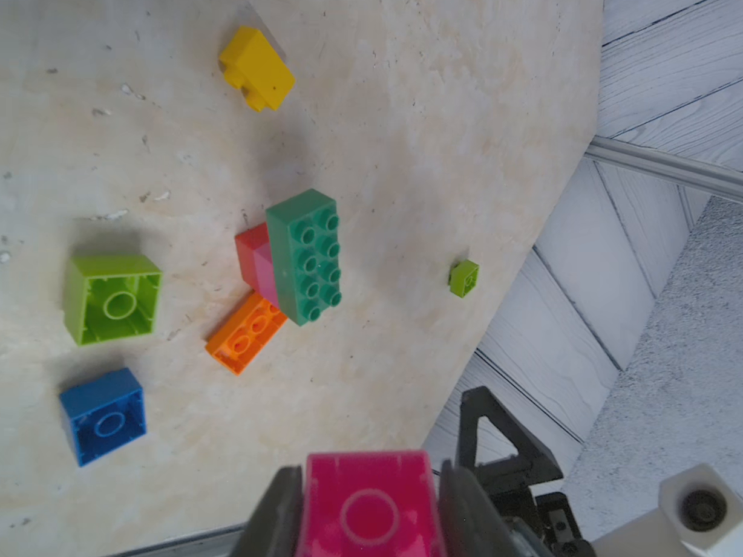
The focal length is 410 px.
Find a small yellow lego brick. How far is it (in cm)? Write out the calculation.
Pixel: (257, 72)
Edge pixels: (236, 88), (275, 52)
Apparent size = sqrt((275 - 236)^2 + (88 - 52)^2) = 53 px
True size: about 2.6 cm
Distance = focal length * true size / apparent size = 410 * 2.6 / 53 = 20.1 cm
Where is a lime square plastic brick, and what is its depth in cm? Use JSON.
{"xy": [112, 284], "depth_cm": 18.2}
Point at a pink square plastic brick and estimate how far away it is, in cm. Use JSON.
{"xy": [369, 528], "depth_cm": 8.3}
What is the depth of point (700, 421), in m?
0.62
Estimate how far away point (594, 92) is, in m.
0.68
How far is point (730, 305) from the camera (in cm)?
65.3
